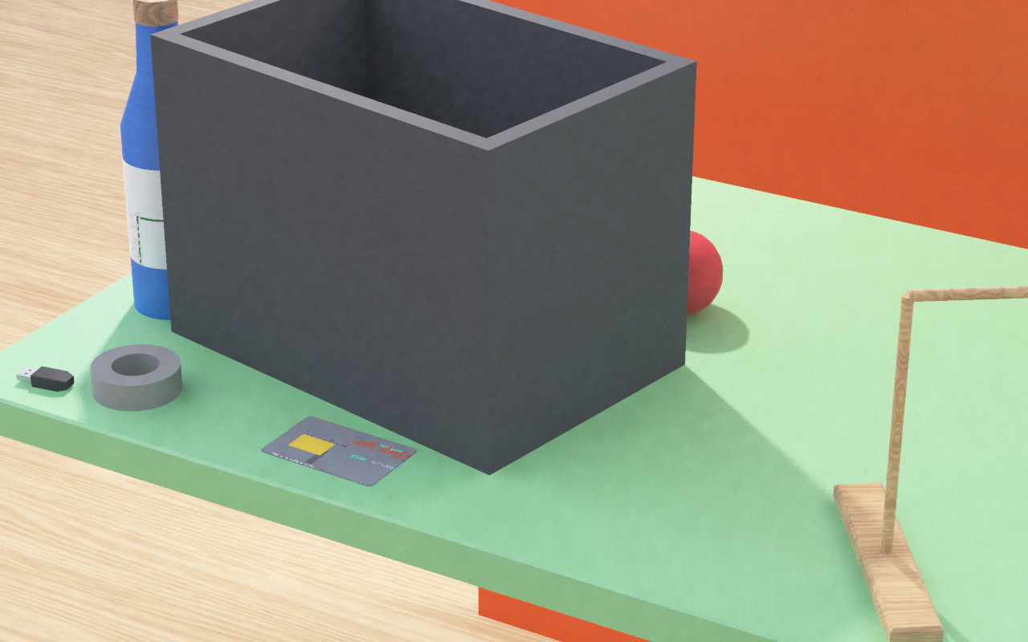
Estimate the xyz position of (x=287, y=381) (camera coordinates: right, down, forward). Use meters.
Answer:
(-0.152, 0.041, 1.590)

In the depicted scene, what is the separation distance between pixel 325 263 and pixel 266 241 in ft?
0.18

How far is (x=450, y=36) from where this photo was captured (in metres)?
1.64

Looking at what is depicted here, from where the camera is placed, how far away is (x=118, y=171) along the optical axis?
3.46m

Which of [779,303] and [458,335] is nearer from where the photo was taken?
[458,335]

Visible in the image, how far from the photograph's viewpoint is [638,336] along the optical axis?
1.56 meters

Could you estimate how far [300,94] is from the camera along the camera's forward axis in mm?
1481

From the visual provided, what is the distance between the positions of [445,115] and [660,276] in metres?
0.22

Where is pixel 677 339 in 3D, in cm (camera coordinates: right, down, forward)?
(11.1, 1.3, 160.1)

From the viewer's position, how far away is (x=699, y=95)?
205.4 centimetres

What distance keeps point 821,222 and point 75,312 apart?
1.876ft

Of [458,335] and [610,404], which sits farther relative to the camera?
[610,404]

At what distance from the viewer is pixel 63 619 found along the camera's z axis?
242.0 centimetres

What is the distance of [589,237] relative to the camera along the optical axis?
148.8 cm

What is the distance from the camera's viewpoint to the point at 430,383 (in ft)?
4.89

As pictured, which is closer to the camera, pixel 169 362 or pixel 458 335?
pixel 458 335

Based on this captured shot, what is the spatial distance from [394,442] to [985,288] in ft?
1.34
